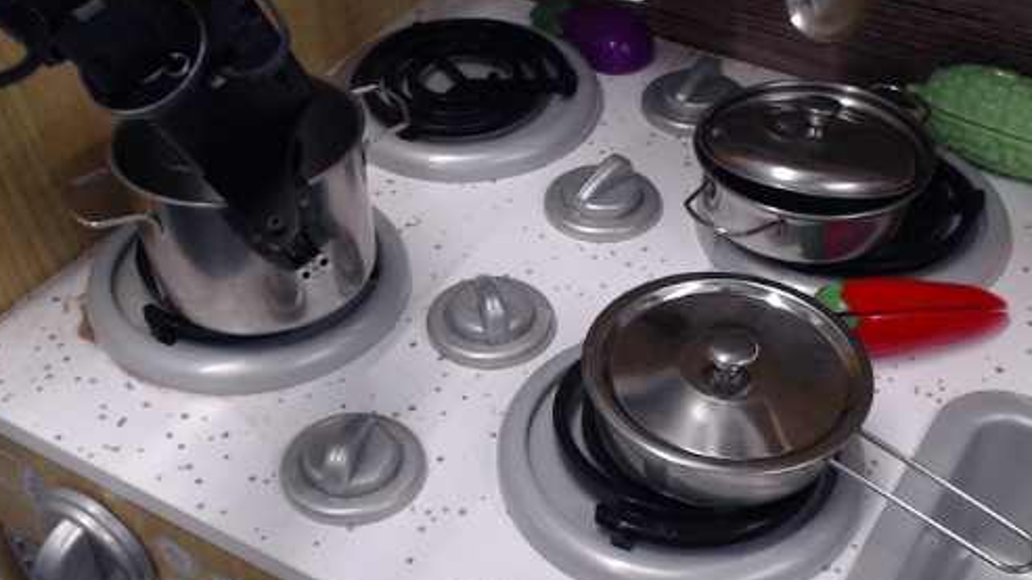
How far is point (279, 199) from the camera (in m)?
0.396
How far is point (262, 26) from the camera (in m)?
0.372
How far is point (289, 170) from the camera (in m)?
0.398
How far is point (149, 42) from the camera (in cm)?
35.5
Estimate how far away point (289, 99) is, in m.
0.403
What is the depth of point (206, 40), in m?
0.366
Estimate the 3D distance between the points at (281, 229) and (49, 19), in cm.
9.0
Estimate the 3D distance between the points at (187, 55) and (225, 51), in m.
0.012
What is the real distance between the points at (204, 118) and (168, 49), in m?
0.030
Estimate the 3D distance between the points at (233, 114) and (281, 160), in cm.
2.0
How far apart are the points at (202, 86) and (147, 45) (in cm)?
2.4
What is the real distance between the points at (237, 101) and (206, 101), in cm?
1.1
